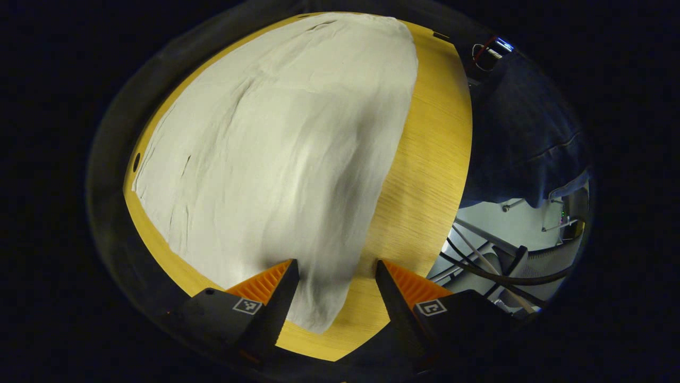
Q: Calculate the distance from the point at (224,104) to the point at (406,109). Report lengths in centimetres. A rough figure will do. Return JSON.
A: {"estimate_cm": 22}
Q: Calculate the distance from the point at (366,307) to the point at (360,232). Report lengths in centimetres. A rough figure will do. Return JSON.
A: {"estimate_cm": 10}
Q: Calculate the distance from the point at (325,310) to the point at (352,146). Report lengths in centimetres. A rough figure will do. Return JSON.
A: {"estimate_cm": 19}
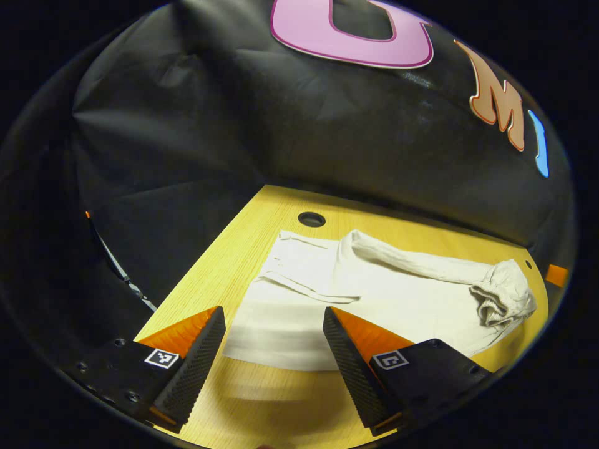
Q: Calculate the distance from the point at (442,243) to the point at (206,119). Report lengths in centimetres. A rough figure will do. Return JSON.
A: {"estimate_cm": 26}
Q: Calculate the distance from the point at (247,216) to the point at (298,295). Report lengths in centimetres. A rough figure will do. Return JSON.
A: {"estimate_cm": 10}
Q: Calculate the distance from the point at (337,179) to the point at (179,181). Report lengths in centimetres. A rough figure will do. Return JSON.
A: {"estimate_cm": 15}
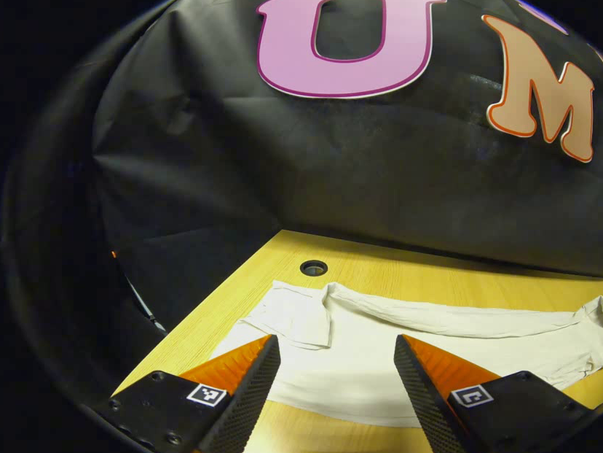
Q: Calculate the distance from the point at (269,295) to the point at (248,312). Report lengths in centimetres. A rough figure will do. Return JSON.
A: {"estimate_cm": 2}
Q: Calculate the distance from the point at (389,190) to the point at (253,394). Report lengths in centimetres. A rough figure will do. Return JSON.
A: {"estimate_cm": 17}
Q: Calculate the distance from the point at (290,413) to the point at (368,368). Report lengths in centimetres. A rough figure will do. Return JSON.
A: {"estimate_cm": 5}
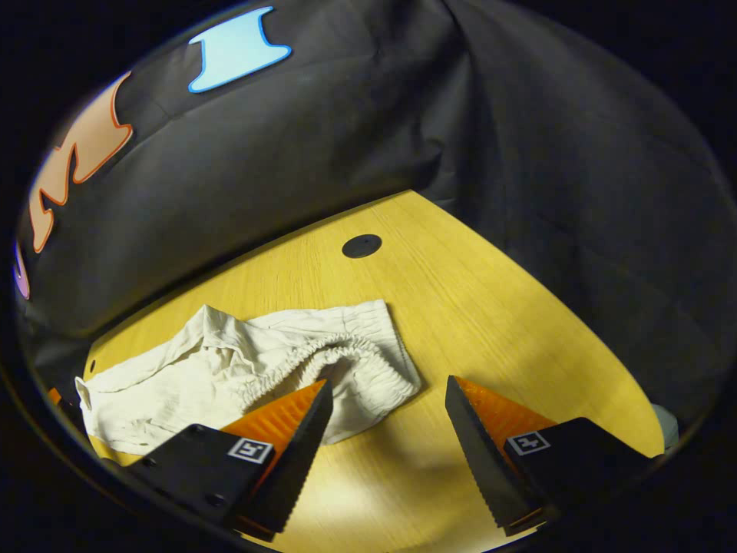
Q: Calculate the distance from the point at (340,99) to the point at (282,315). Report lengths in centimetres. A rough figure will do. Return JSON.
A: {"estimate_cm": 35}
Q: Calculate the distance from the point at (302,221) to the point at (315,161). Report lengths in centimetres. A rough figure will do. Return JSON.
A: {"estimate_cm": 12}
Q: Calculate the distance from the point at (297,342) to the point at (366,429). Report lengths in centimetres. A rough figure will do. Return JSON.
A: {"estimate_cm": 10}
